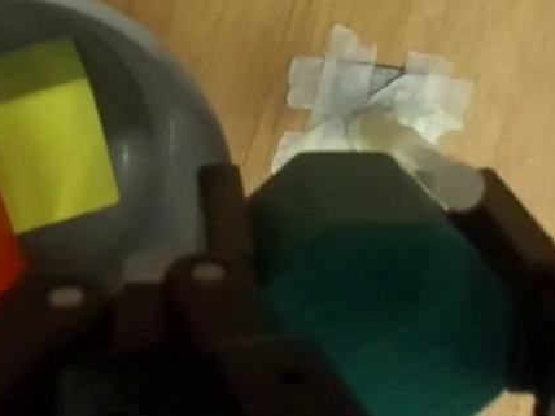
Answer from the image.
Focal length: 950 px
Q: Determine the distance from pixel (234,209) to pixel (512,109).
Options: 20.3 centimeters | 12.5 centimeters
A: 12.5 centimeters
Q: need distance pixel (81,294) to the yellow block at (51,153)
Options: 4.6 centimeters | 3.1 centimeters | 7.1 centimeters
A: 7.1 centimeters
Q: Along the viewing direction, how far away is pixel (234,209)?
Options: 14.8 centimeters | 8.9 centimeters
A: 14.8 centimeters
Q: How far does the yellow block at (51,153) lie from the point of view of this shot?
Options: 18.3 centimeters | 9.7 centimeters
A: 18.3 centimeters
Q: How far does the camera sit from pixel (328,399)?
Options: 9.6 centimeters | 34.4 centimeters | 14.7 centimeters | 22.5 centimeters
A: 9.6 centimeters
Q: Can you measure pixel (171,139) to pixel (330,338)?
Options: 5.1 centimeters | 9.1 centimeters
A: 9.1 centimeters
